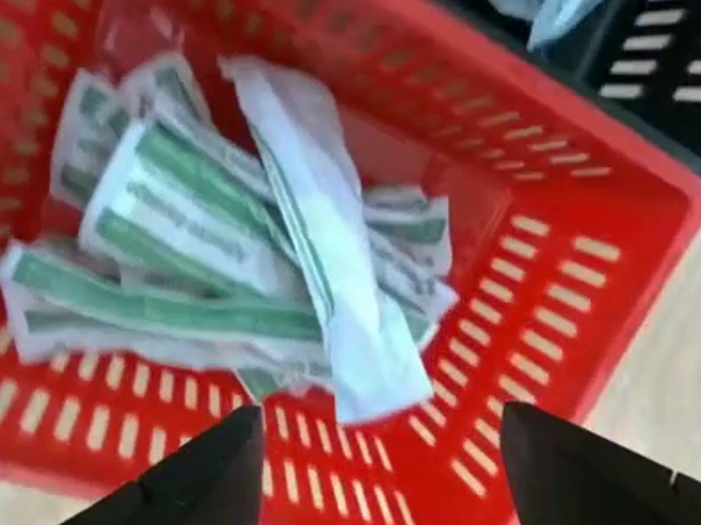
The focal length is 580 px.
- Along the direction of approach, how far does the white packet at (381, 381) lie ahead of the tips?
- 0.019 m
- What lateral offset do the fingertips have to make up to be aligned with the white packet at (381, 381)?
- right: 0.002 m
